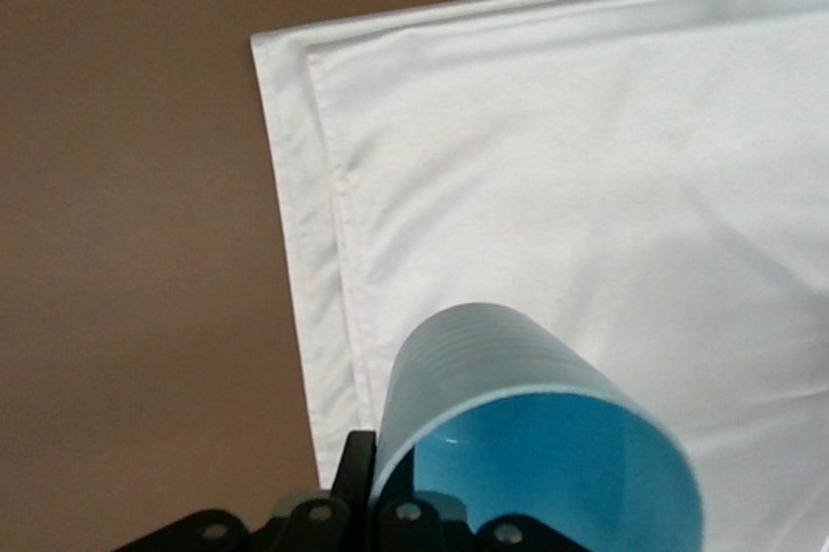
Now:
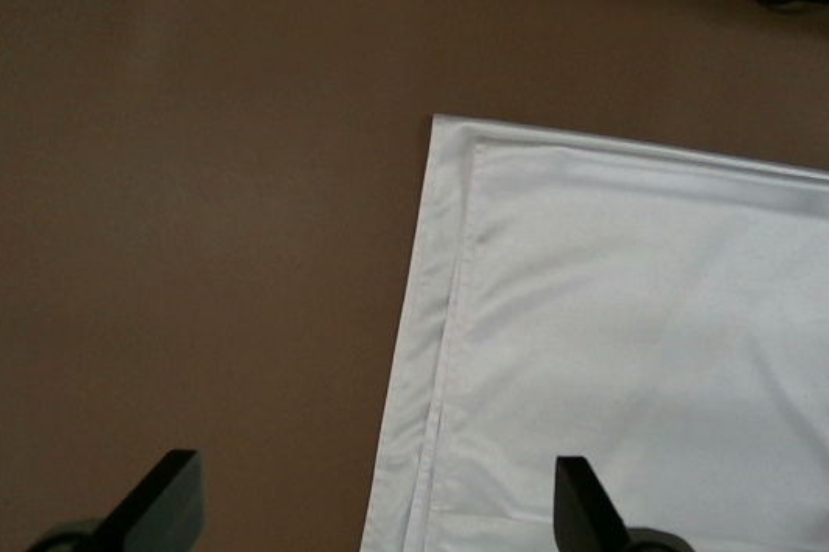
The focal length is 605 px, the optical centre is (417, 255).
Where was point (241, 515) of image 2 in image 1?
hidden
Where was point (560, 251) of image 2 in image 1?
[445, 150]
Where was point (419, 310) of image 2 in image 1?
[307, 266]
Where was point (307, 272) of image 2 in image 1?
[169, 262]
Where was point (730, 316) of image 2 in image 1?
[657, 167]
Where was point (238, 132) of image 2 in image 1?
[37, 126]
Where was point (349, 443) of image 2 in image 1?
[278, 434]
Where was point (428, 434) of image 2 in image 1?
[360, 398]
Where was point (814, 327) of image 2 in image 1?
[753, 151]
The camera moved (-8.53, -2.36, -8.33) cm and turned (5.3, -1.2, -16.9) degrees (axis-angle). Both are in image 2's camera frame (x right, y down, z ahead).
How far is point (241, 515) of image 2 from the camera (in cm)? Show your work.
In image 1: hidden, so can't triangulate
Estimated depth ~ 57.5 cm
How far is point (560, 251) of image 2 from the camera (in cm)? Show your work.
In image 1: (445, 150)
Lens distortion: small
Without the rotation = (445, 150) rotated by (-5.3, 1.2, 16.9) degrees = (478, 220)
Parallax in x = 478 - 560 = -82 px
Pixels from centre = 478 - 417 = 61 px
Depth = (focal length * move right - pixels from centre * move ahead) / parallax = (605 * (-8.53) - 61 * (-8.33)) / (-82) = (-5160.65 - (-508.13)) / (-82) = -4652.52 / (-82) = 56.7 cm
